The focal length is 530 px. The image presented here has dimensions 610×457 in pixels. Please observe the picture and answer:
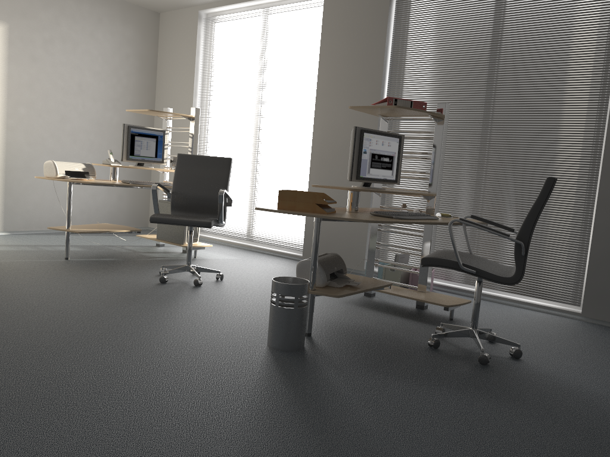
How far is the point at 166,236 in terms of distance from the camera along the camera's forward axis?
556 cm

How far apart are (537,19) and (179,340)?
12.4 ft

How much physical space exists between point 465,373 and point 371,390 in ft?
2.02

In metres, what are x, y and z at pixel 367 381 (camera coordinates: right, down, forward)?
(0.30, 0.73, 2.51)

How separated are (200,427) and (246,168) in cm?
489

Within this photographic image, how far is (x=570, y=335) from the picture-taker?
365 cm

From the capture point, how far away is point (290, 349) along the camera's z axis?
2.84m

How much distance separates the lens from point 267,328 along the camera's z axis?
3232mm

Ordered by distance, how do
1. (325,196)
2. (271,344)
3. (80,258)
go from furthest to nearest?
(80,258), (325,196), (271,344)

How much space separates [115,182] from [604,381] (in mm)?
4111

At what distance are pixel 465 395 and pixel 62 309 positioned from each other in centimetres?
241

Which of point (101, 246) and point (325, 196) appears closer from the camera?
point (325, 196)

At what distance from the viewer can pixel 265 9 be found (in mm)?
6146

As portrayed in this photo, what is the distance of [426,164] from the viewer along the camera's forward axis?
196 inches

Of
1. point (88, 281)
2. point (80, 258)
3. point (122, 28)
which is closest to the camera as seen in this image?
point (88, 281)

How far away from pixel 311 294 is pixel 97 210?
471 cm

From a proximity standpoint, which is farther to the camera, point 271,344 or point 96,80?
point 96,80

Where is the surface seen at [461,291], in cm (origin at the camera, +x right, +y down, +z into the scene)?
(140, 57, 473)

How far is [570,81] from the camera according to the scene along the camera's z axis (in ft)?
13.8

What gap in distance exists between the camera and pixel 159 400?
2.13 meters

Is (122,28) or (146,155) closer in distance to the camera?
(146,155)

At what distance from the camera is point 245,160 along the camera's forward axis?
6.44m

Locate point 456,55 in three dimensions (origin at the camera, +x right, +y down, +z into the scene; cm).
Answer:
(137, -157, 478)
